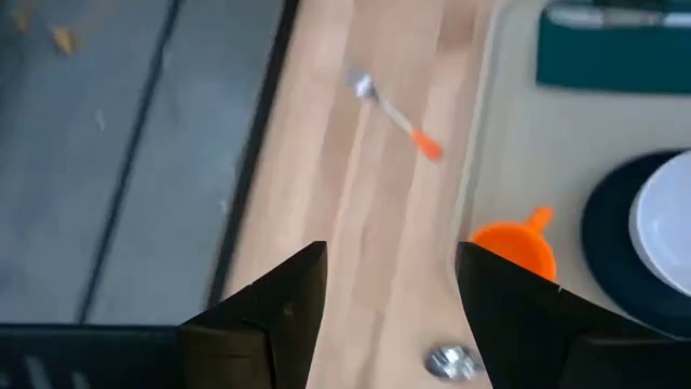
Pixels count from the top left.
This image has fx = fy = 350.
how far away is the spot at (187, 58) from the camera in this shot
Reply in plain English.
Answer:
Around 74 inches.
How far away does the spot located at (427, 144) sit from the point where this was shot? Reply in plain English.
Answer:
It's about 19 inches away.
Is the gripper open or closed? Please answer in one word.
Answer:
Open
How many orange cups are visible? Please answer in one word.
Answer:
One
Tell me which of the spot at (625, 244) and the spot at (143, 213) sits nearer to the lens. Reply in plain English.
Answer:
That's the spot at (625, 244).
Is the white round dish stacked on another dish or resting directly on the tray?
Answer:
The white round dish is stacked on a dark dish.
